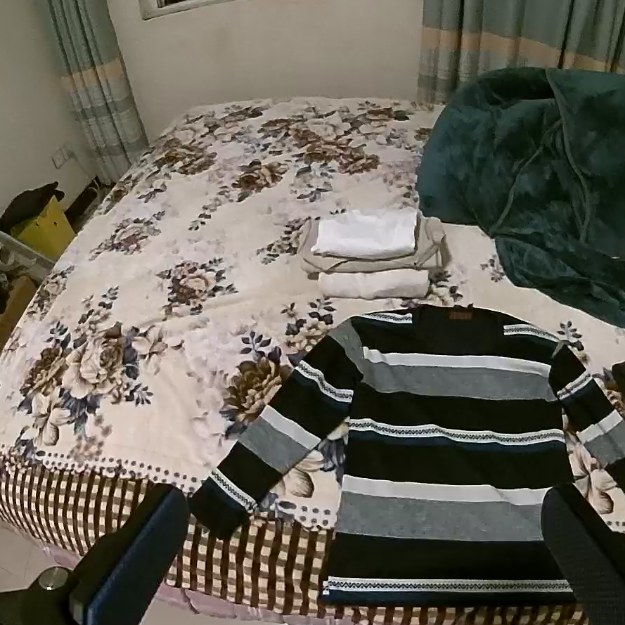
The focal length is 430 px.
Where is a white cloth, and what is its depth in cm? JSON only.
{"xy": [377, 232], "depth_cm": 89.7}
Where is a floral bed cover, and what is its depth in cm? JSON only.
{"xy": [177, 308], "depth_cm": 93.1}
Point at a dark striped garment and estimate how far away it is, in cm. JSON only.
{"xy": [450, 401], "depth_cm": 77.9}
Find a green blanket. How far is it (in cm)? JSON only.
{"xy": [521, 156], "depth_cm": 97.8}
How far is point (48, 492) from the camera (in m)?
0.69
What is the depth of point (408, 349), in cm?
85.0
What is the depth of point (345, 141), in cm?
129.8
